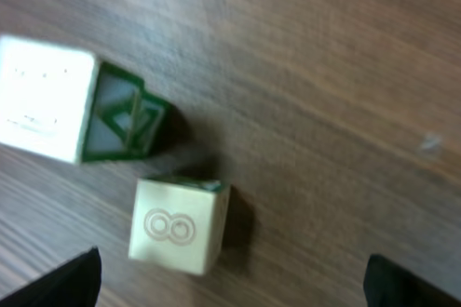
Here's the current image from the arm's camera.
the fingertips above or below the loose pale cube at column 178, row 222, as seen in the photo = below
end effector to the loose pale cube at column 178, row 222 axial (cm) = 1.3
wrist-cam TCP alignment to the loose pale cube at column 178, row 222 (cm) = left by 1.9, then up by 0.7
